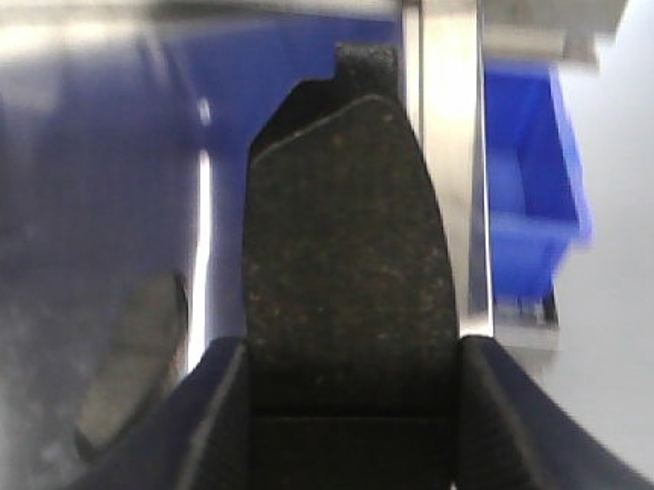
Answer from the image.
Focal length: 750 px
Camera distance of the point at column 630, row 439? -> 123.4 cm
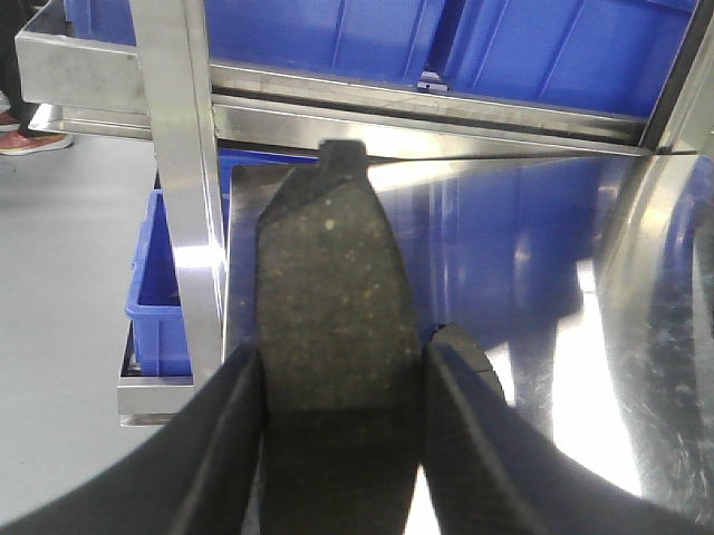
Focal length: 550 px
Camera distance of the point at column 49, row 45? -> 55.5 cm
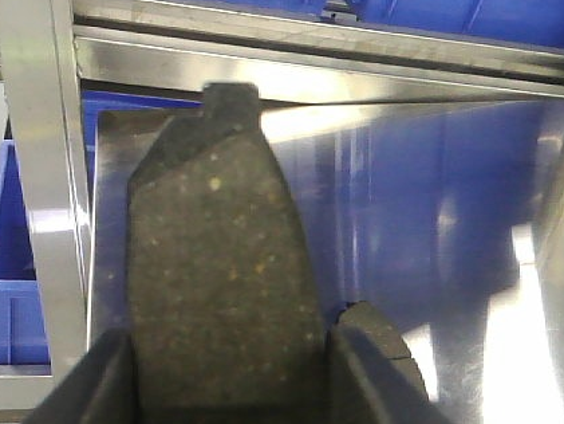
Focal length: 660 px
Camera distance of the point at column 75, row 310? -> 73.4 cm
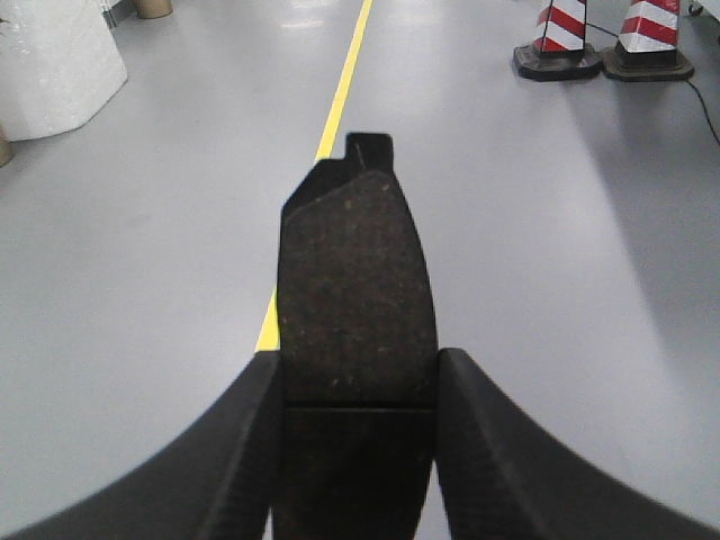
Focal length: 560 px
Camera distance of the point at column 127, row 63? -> 327.3 cm
